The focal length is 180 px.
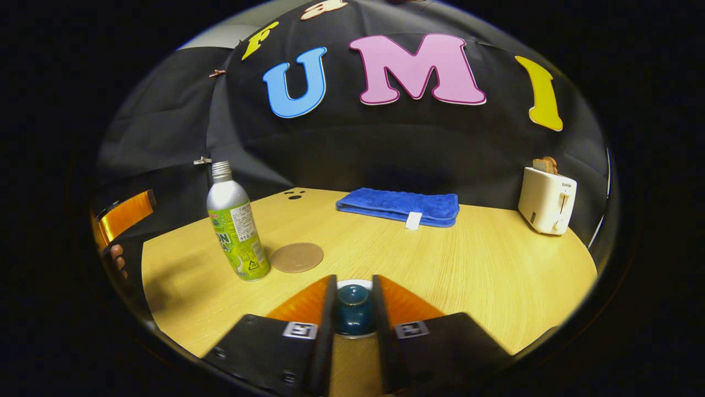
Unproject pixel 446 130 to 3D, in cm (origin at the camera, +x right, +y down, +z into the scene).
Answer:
(25.8, -22.8, 40.6)

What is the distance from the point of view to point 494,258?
0.741 feet

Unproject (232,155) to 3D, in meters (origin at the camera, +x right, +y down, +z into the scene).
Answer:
(-0.683, -0.306, 0.788)

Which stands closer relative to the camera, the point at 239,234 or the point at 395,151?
the point at 239,234

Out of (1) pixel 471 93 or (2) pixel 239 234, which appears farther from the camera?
(1) pixel 471 93

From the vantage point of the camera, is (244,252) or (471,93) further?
(471,93)

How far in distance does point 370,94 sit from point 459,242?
511 millimetres

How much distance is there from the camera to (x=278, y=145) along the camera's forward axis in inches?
27.81

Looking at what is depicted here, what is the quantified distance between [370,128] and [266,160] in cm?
56.7

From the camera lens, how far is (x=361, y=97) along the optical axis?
0.46 meters

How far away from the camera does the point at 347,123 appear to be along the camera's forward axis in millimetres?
528

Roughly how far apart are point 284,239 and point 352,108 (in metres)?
0.48

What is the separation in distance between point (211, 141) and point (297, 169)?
0.63 meters

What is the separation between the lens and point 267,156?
30.41 inches

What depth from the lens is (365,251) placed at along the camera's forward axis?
12.26 inches

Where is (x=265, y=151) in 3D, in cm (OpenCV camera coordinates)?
(-43.7, -28.7, 76.3)

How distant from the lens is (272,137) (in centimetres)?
69.4

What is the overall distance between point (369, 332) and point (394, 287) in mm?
45

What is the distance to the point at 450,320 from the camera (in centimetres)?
6.1

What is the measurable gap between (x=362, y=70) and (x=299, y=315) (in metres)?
0.64

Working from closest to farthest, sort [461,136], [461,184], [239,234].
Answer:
[239,234] → [461,136] → [461,184]

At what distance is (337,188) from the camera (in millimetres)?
691

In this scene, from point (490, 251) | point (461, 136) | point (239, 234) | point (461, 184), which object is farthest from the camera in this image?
point (461, 184)
